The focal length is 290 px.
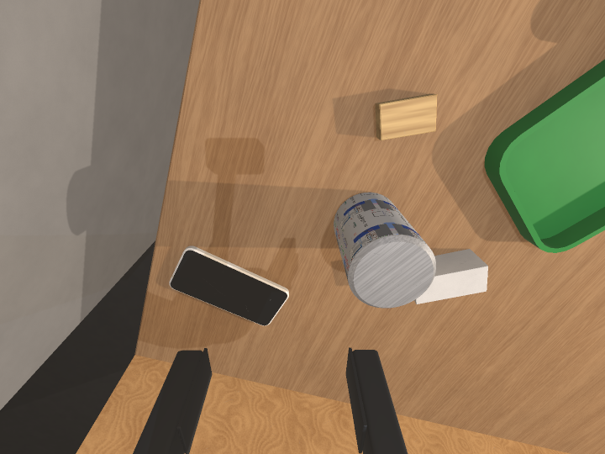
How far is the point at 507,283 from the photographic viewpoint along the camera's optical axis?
38.3 centimetres

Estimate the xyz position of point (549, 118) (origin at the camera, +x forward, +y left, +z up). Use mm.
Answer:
(269, -229, 100)

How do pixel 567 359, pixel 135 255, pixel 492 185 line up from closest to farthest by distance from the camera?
pixel 492 185
pixel 567 359
pixel 135 255

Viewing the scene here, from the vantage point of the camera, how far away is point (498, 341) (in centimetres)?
42.9

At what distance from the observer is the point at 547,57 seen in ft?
0.88

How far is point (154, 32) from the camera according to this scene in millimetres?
386

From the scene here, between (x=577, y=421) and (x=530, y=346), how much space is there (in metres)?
0.24

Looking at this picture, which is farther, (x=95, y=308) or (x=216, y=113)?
(x=95, y=308)

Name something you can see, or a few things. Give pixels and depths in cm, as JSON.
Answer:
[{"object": "phone", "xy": [228, 286], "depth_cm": 36.5}, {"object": "block", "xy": [406, 117], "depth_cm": 27.3}, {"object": "tray", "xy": [555, 166], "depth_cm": 31.2}, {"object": "can", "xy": [381, 252], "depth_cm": 22.9}]

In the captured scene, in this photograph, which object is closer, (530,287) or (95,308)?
(530,287)

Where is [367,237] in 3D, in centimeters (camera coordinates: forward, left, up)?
(23.8, -5.3, -0.9)

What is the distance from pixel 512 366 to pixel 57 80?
67.6 centimetres

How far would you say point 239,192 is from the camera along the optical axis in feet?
1.05

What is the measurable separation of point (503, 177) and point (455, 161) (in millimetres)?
48

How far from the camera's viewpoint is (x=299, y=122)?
0.29 meters

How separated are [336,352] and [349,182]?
26.2 cm

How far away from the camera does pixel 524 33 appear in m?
0.26

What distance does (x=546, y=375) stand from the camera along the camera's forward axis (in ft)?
1.52
